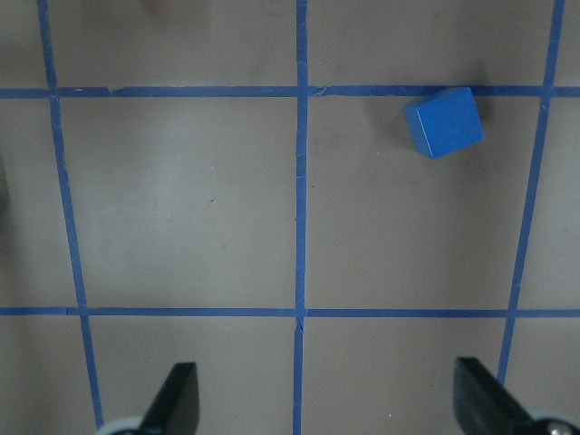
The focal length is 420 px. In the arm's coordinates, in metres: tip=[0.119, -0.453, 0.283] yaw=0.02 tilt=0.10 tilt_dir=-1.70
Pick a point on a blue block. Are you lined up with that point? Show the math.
Blue block: at (444, 122)
Going straight down, the gripper lands at: (307, 214)
Offset right in the image ≈ 0.120 m
Offset up in the image ≈ 0.093 m
Image right, in the arm's axes = (cos(yaw), sin(yaw)) = (cos(0.02), sin(0.02)) = (1.000, 0.020)
Image up, in the arm's axes = (-sin(yaw), cos(yaw)) = (-0.020, 1.000)
Move = offset right × image right + offset up × image up = 0.120 × (1.000, 0.020) + 0.093 × (-0.020, 1.000) = (0.118, 0.095) m
New position = tip + move = (0.119, -0.453) + (0.118, 0.095) = (0.237, -0.358) m
Distance to move = √(0.118² + 0.095²) = 0.151 m
Lined up (within 0.02 m)? 0.151 ≥ 0.02, so no
